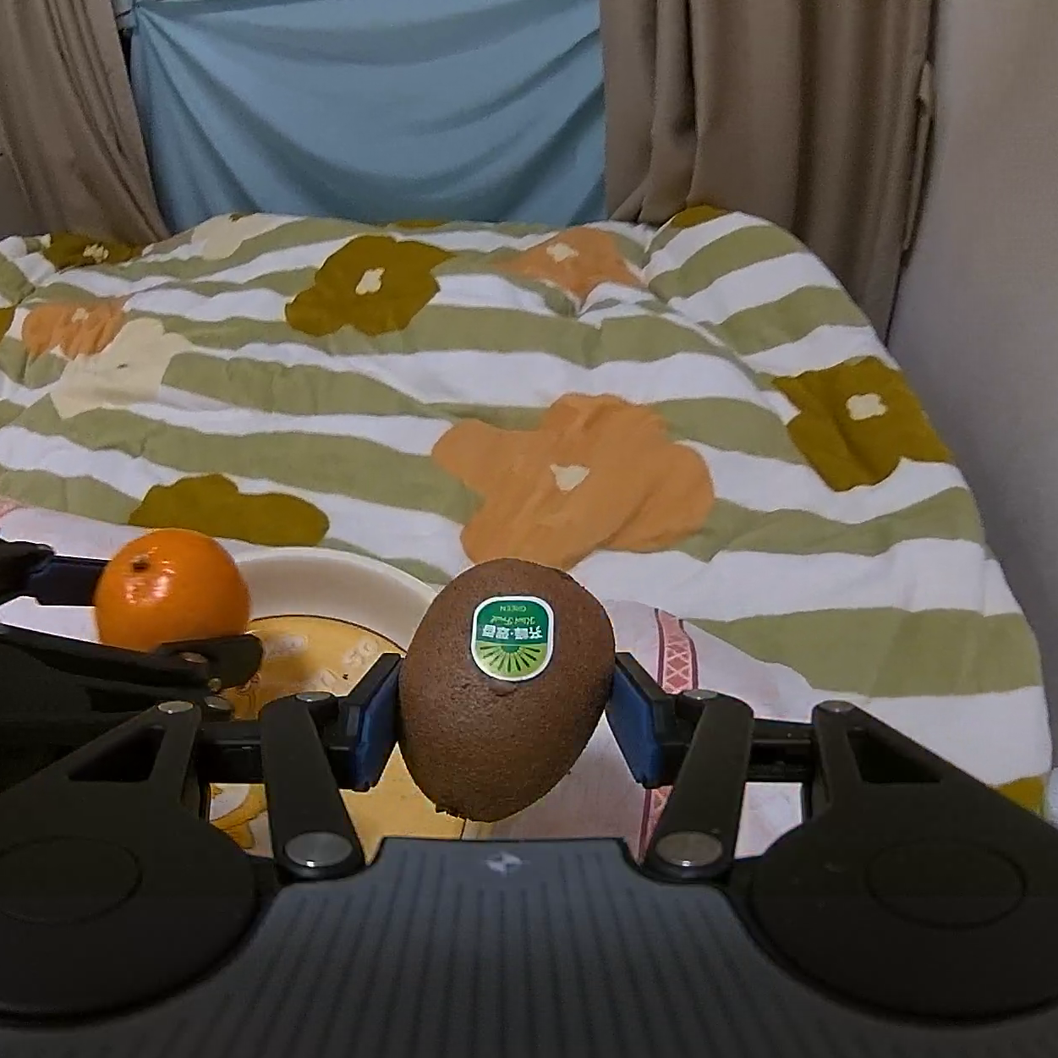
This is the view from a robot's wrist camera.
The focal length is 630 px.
A grasp on the brown kiwi requires a jaw opening of about 4.2cm.
The brown kiwi is at a depth of 11.6cm.
